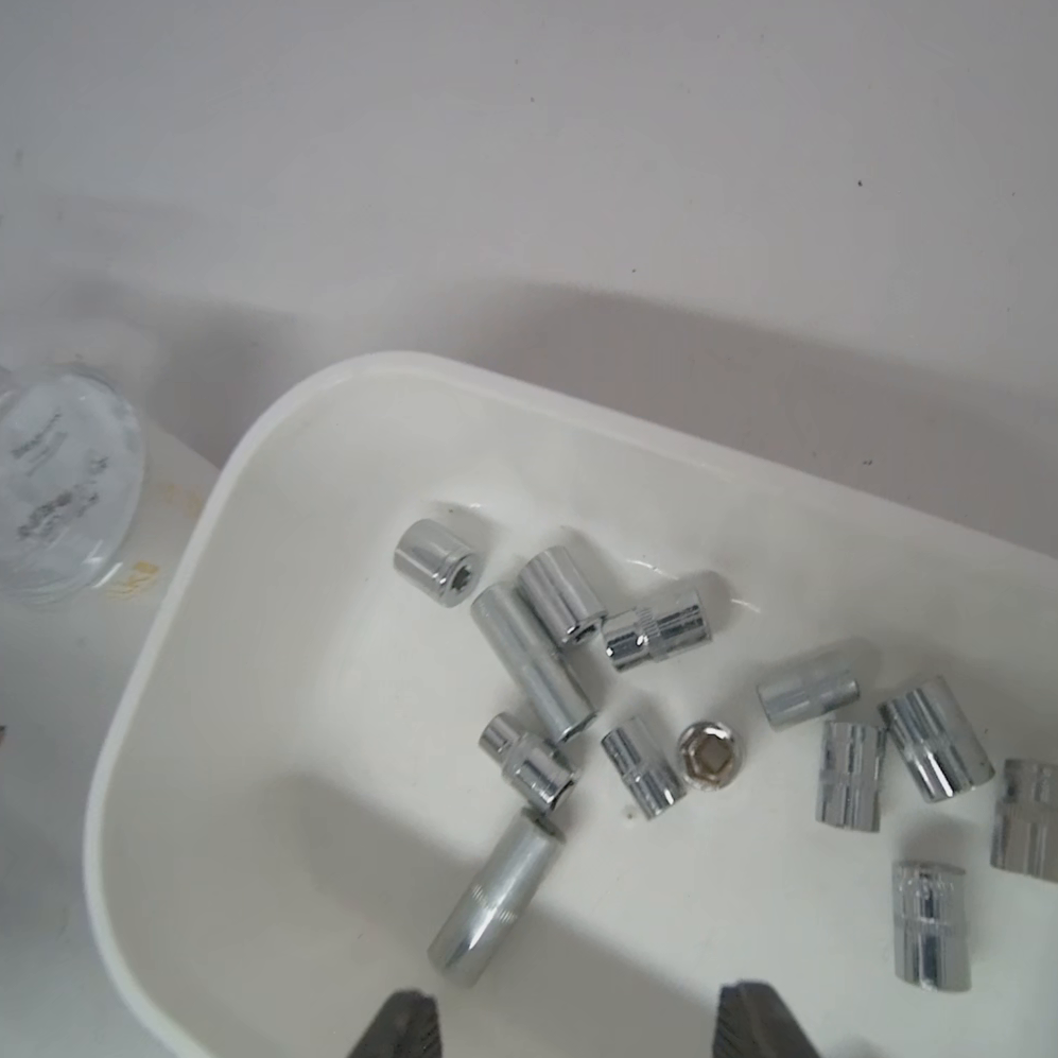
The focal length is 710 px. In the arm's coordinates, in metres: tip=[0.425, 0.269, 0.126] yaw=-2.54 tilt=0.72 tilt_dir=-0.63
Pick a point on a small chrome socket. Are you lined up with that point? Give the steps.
Small chrome socket: pixel (525, 756)
Where the gripper would land, going straight down: (642, 881)
Error right in the picture: about -0.032 m
Error up in the picture: about 0.031 m
Picture right, in the arm's axes = (cos(yaw), sin(yaw)) = (cos(-2.54), sin(-2.54)) = (-0.824, -0.566)
Picture up, in the arm's axes = (-sin(yaw), cos(yaw)) = (0.566, -0.824)
Move = error right * picture right + error up * picture up = -0.032 * (-0.824, -0.566) + 0.031 * (0.566, -0.824) = (0.044, -0.007) m
Goal = tip + move = (0.425, 0.269) + (0.044, -0.007) = (0.469, 0.262) m
Distance to move = sqrt(0.044^2 + (-0.007)^2) = 0.045 m
Lined up (within 0.02 m)? 0.045 >= 0.02, so no
